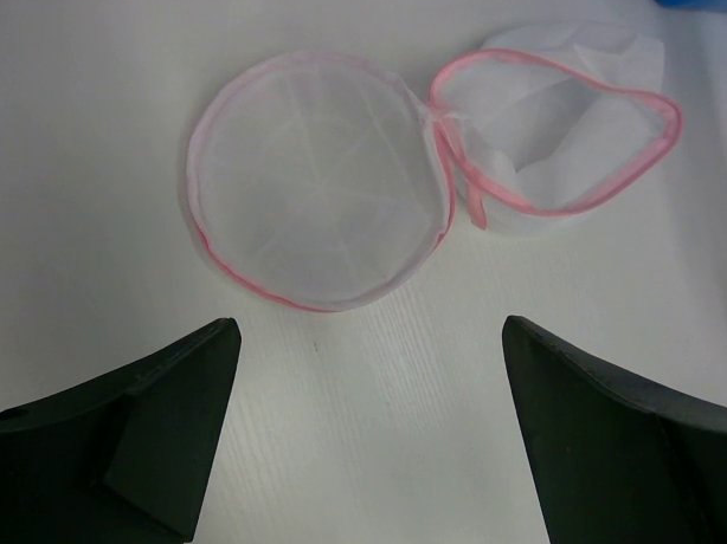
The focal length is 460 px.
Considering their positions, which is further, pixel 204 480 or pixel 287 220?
pixel 287 220

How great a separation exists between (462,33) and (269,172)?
193mm

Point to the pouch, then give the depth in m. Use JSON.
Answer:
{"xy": [561, 141], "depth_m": 0.353}

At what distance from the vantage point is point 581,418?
0.093m

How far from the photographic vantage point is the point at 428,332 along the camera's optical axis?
0.336 meters

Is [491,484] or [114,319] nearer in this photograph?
[114,319]

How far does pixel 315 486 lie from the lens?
0.303 meters

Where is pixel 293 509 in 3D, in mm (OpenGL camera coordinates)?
(-45, -153, -297)

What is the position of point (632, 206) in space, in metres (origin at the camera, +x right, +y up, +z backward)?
(0.247, 0.060, -0.419)

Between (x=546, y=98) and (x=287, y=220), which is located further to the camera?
(x=546, y=98)

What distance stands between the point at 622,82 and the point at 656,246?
181mm

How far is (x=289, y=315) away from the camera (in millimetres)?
300

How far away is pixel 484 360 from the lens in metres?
0.354

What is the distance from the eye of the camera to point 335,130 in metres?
0.304

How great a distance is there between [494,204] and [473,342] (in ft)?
0.356

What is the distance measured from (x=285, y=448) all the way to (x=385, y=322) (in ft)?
0.346

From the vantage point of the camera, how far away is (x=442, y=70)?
30.4 centimetres

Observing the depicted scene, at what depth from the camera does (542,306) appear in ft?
1.236
